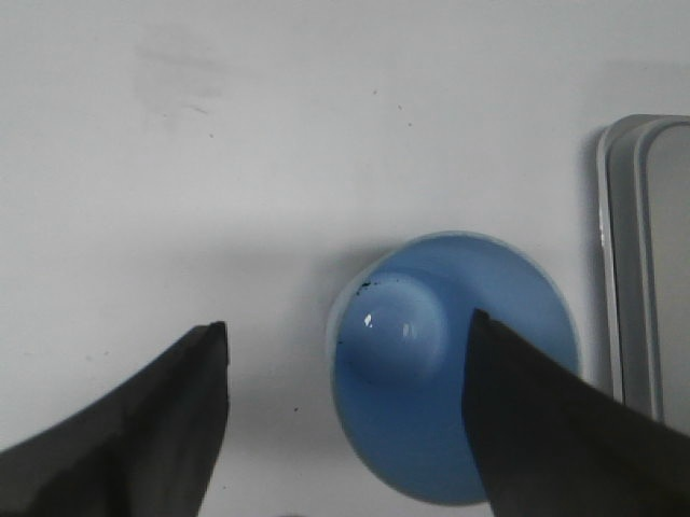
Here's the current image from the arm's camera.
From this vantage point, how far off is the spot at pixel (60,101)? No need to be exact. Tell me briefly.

About 22 cm.

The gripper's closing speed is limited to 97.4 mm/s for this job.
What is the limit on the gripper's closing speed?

97.4 mm/s

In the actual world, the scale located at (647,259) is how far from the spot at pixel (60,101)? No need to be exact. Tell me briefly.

Looks like 25 cm.

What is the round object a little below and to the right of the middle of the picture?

A cup

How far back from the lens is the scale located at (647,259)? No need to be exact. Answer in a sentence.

I'd estimate 22 cm.

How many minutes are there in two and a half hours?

150 minutes

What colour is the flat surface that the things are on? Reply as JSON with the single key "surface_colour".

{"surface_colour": "white"}

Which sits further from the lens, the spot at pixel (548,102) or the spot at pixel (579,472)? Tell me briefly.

The spot at pixel (548,102).

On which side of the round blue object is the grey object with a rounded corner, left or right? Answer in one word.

Right

